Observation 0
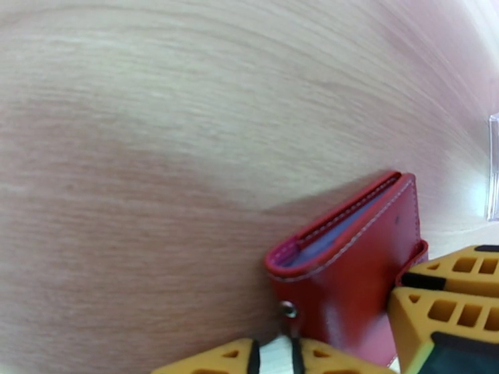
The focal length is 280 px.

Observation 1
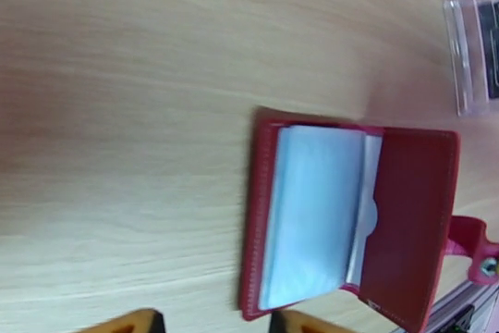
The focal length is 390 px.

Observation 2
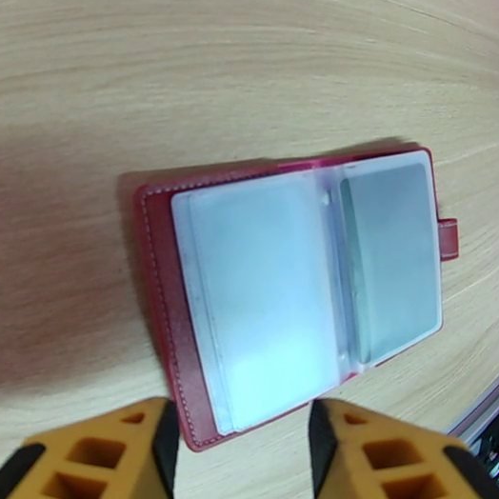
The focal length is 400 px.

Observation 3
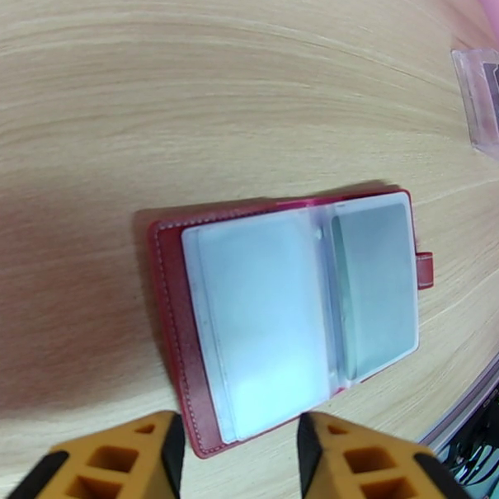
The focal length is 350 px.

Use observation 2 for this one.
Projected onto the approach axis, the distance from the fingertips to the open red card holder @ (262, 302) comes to 5.7 centimeters.
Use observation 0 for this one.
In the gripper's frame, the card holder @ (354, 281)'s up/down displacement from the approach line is 2.3 centimeters up.
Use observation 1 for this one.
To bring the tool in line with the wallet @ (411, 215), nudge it right.
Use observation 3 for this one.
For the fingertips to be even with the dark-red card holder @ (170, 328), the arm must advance 4.1 centimeters.
